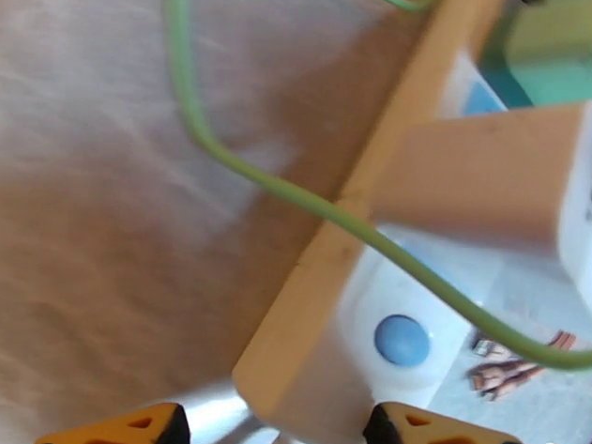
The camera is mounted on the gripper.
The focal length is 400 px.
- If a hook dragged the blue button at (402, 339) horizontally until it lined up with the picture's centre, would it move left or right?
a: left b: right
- a
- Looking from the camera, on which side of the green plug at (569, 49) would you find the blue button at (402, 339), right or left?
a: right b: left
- b
